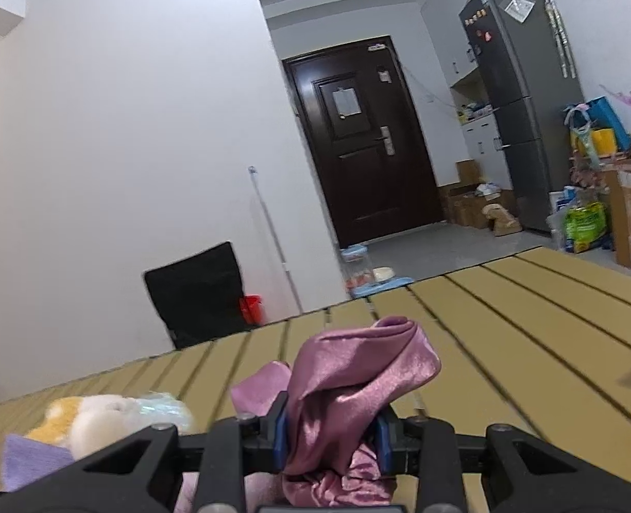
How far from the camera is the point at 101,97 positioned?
161.8 cm

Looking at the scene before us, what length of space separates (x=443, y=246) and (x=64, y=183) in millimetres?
2715

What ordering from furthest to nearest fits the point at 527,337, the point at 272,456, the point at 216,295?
the point at 216,295, the point at 527,337, the point at 272,456

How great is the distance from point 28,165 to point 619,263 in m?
3.18

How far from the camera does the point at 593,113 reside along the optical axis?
1.76 m

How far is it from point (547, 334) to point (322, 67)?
413.3cm

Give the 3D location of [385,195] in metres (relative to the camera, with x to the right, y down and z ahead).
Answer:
(0.734, -0.658, 3.998)

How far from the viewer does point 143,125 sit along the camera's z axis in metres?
1.65

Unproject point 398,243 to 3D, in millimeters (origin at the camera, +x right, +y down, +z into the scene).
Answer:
(782, -128, 3580)

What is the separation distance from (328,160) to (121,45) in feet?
8.68

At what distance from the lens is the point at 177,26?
1574mm

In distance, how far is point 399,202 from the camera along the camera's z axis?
4008 mm

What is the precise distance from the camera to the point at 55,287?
5.762 feet

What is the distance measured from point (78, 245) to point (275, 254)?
1.05 m

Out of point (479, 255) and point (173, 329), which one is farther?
point (479, 255)

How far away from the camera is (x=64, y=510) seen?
0.04 meters

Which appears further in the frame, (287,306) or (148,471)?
(287,306)

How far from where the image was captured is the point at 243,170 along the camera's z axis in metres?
1.69

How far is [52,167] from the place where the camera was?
1.66 metres

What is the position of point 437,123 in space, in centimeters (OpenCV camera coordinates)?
(129.5, -148.5, 387.2)

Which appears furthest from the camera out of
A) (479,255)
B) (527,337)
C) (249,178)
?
(479,255)

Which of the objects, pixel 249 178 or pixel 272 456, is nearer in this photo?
pixel 272 456

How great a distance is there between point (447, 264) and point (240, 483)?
262.7 cm
